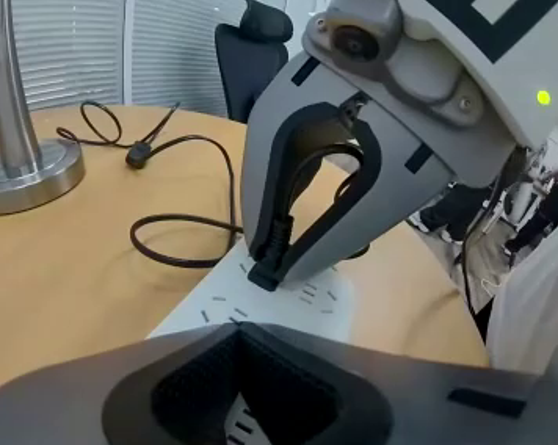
Give me the direct distance from the surface at (88, 80) to the strip seen at (322, 300). Answer in a sentence.
=> I'd say 33.5 inches.
Which is further into the scene, the surface at (151, 312) or the surface at (72, 224)? Answer in a sentence.
=> The surface at (72, 224) is farther.
The surface at (420, 173) — depth? Tell me briefly.
=> Roughly 3.5 inches.
How far is the strip seen at (322, 300) from me, looking through this camera? Answer in a sentence.
=> The depth is 5.5 inches.
Work out how far the surface at (276, 47) is from the camera's viewpoint. Tell me briefly.
=> Around 38.7 inches.
